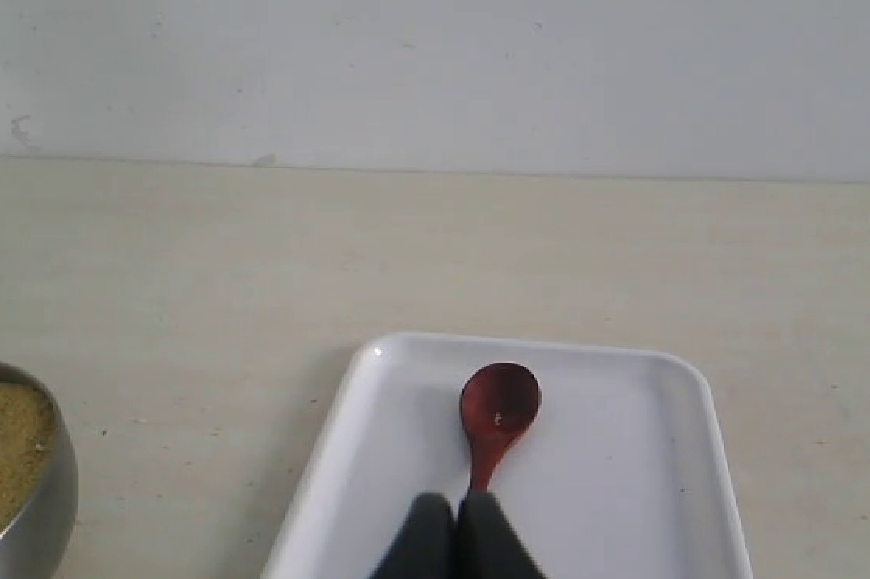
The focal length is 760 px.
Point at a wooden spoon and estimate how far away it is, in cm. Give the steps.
Location: (498, 408)
Opposite edges: (461, 403), (516, 441)
Span in pixels = √((516 - 461)² + (441 - 403)²) = 67 px
True span ≈ 3.4 cm
Distance from the camera = focal length · true span / span in pixels = 760 · 3.4 / 67 = 38.6 cm
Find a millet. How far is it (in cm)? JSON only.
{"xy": [0, 452], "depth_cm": 29.7}
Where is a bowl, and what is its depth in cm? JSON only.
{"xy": [31, 537], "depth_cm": 26.1}
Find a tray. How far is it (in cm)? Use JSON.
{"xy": [654, 515], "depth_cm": 34.9}
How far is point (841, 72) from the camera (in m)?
0.59
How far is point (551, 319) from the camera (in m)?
0.47
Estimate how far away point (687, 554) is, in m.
0.33
